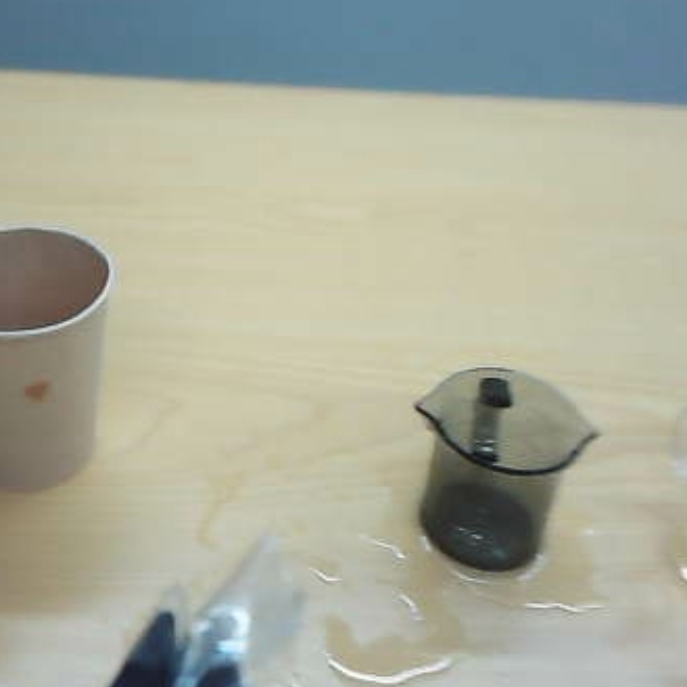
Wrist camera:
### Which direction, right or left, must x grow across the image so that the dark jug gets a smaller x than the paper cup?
Left.

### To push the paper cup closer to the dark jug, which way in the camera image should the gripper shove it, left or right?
Right.

